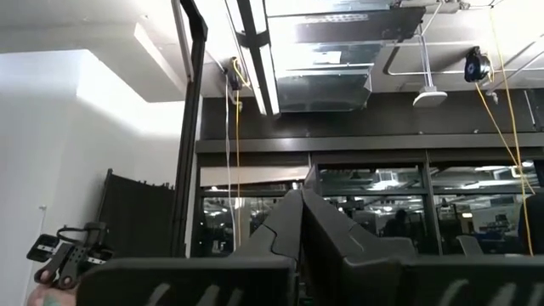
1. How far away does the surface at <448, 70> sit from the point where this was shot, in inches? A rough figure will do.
Around 141 inches.
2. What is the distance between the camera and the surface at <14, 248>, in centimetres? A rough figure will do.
Somewhere near 233 centimetres.
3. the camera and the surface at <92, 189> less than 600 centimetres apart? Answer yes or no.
Yes.
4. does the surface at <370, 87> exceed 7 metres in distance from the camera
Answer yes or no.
No.
